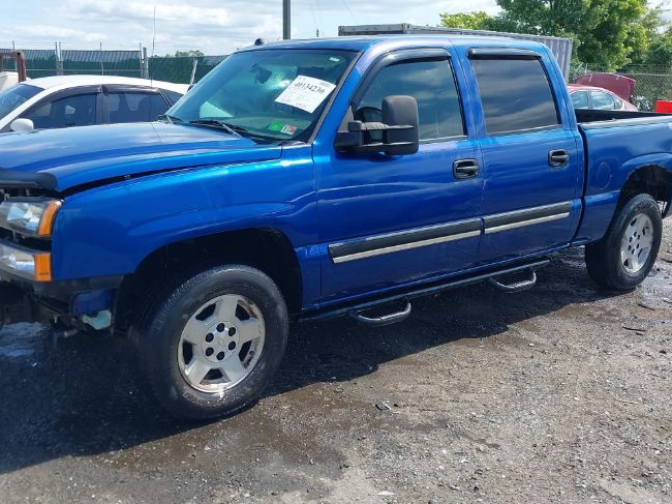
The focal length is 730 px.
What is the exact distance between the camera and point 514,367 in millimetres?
4686

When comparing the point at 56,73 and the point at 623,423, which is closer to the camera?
the point at 623,423

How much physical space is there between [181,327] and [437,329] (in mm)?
2335

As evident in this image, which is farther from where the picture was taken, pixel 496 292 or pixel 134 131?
pixel 496 292

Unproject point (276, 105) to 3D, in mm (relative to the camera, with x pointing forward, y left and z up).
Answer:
(4234, 349, 862)

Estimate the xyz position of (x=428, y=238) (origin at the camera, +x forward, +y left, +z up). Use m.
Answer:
(4.43, -0.56, 0.08)

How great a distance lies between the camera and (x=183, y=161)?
138 inches

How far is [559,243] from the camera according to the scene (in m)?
5.41

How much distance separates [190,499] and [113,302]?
38.2 inches

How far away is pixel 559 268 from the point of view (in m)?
7.06

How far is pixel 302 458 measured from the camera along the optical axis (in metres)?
3.52

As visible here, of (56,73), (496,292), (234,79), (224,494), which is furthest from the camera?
(56,73)

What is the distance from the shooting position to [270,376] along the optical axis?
396 cm

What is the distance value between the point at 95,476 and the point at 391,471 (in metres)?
1.35

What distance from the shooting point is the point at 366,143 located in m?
3.98

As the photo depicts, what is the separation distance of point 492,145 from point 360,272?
129 cm

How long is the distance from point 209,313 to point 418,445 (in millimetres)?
1249

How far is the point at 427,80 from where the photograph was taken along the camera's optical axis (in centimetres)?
453

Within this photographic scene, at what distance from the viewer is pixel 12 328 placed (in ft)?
16.3

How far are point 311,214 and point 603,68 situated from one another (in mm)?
30888

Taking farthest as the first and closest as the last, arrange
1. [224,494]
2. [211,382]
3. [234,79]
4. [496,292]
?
[496,292] > [234,79] > [211,382] > [224,494]

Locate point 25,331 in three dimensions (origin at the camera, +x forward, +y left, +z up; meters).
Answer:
(4.89, 2.10, -0.54)

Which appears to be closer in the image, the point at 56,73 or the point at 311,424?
the point at 311,424
